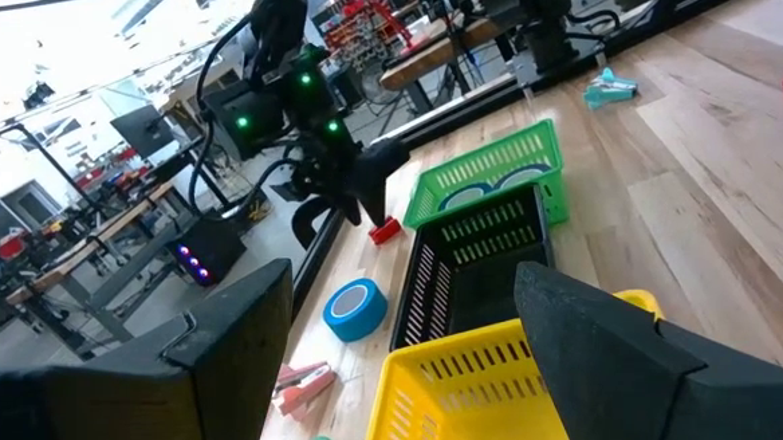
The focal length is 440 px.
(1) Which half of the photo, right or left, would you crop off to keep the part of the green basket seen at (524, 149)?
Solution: left
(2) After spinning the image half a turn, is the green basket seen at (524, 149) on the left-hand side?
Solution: yes
